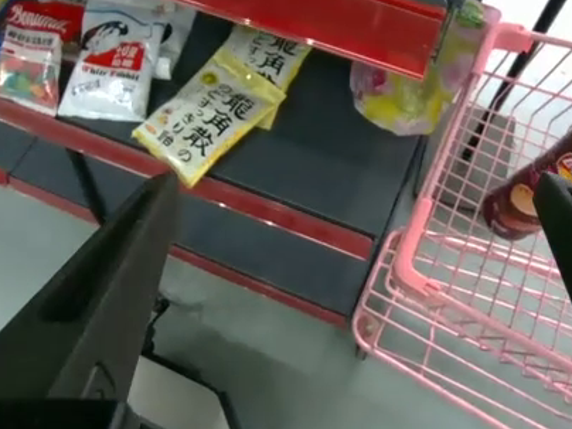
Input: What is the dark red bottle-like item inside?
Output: the pink wire basket
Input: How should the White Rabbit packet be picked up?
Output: pinch it gently by an edge
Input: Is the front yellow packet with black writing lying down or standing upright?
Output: lying down
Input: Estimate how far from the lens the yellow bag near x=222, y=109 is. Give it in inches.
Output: about 26.7 inches
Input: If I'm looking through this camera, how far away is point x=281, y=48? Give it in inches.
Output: about 28.1 inches
